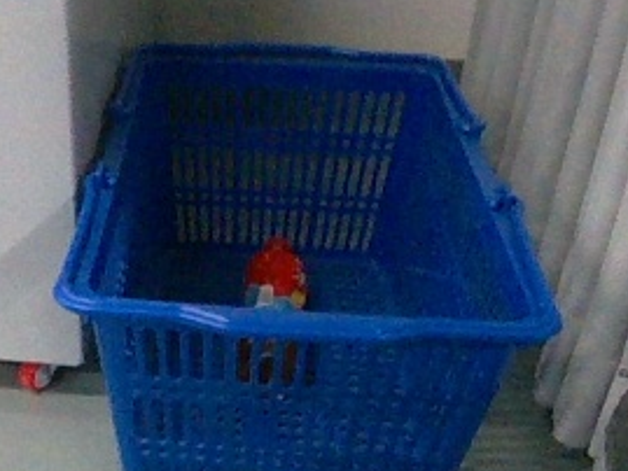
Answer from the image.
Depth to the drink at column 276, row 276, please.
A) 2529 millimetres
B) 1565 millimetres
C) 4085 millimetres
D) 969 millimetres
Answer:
D) 969 millimetres
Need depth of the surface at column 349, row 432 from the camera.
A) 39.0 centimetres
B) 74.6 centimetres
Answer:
B) 74.6 centimetres
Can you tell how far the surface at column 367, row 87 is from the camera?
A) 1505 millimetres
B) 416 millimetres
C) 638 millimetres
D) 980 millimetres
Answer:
D) 980 millimetres
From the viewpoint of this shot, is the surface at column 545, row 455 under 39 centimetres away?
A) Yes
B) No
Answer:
B) No
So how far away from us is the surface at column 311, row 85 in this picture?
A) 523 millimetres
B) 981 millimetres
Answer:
B) 981 millimetres
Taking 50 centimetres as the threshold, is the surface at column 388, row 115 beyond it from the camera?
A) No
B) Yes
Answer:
B) Yes
